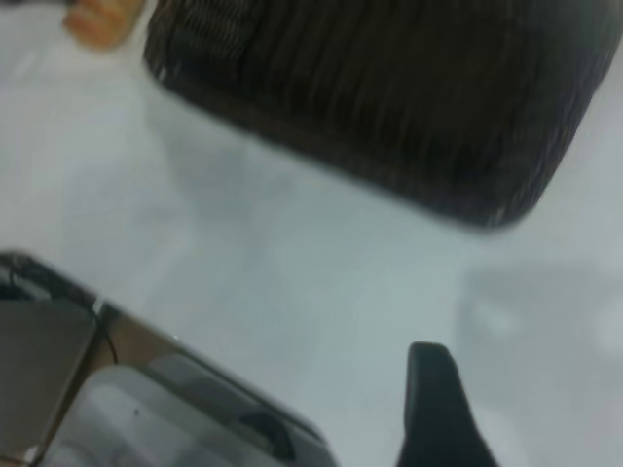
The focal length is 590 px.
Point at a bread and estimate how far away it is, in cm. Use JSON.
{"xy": [97, 19], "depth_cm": 55.3}
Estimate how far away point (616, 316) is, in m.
0.45
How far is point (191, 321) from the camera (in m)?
0.53
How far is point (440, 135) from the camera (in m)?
0.47
